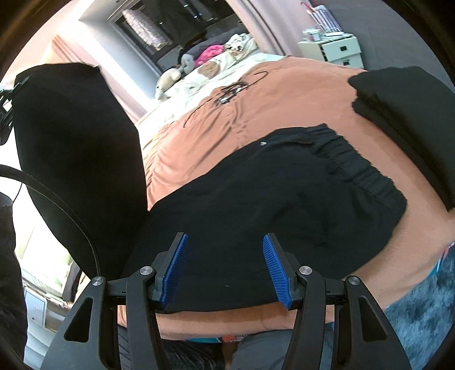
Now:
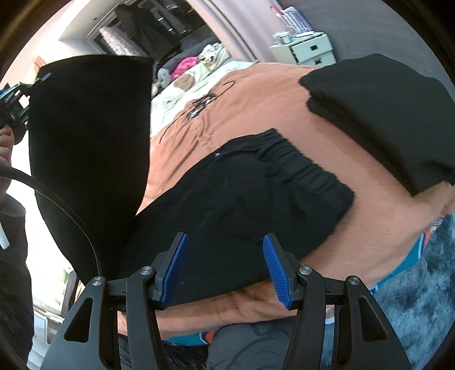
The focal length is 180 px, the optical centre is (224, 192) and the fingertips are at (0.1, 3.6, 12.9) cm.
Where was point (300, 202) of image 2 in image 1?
[364, 204]
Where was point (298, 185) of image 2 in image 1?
[359, 187]
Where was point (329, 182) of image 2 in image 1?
[387, 187]
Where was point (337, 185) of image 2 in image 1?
[394, 191]
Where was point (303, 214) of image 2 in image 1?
[367, 217]
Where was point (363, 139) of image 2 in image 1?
[410, 149]
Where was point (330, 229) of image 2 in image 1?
[389, 235]
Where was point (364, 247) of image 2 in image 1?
[410, 255]
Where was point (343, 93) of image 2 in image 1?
[397, 99]
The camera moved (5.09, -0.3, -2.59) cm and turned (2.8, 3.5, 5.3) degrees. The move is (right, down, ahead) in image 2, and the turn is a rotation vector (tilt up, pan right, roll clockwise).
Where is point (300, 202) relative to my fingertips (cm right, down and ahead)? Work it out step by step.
Match in image 1: (364, 204)
Lens distortion: too large to triangulate
Depth by eye ~ 18.4 cm
Right of the camera ~ 8.3 cm
Down from the camera ~ 1.1 cm
Offset = (right, down, depth) - fingertips = (8.3, 1.1, 18.4) - (0.1, 3.6, 12.9) = (8.2, -2.5, 5.5) cm
Between the fingers? no
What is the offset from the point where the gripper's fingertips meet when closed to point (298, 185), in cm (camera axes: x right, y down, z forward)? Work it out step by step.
Match in image 1: (359, 187)
Lens distortion: too large to triangulate
Depth by eye ~ 19.8 cm
Right of the camera ~ 8.6 cm
Down from the camera ~ -0.8 cm
Offset = (right, down, depth) - fingertips = (8.6, -0.8, 19.8) - (0.1, 3.6, 12.9) = (8.5, -4.4, 6.9) cm
Between the fingers? no
